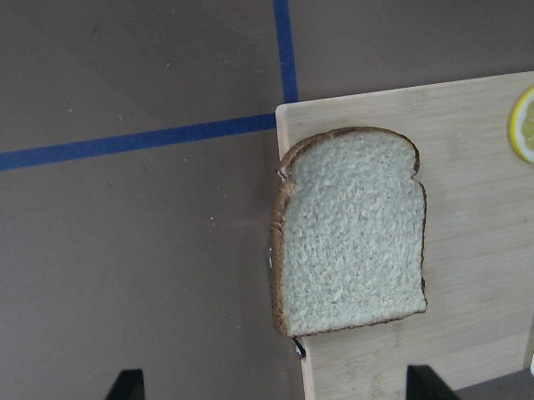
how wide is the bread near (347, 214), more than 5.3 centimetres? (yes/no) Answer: Yes.
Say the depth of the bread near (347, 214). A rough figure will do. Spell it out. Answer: Twenty-nine centimetres.
